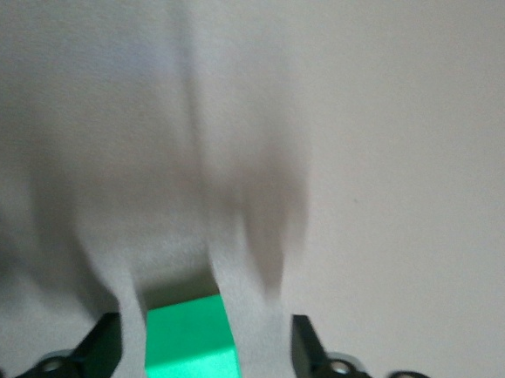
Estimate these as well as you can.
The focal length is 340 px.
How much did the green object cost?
Can't tell from the photo.
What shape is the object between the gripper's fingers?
It is shaped like a cube or block.
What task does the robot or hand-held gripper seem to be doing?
It seems to be picking up or placing a small block.
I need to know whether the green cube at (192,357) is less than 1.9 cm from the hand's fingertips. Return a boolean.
False
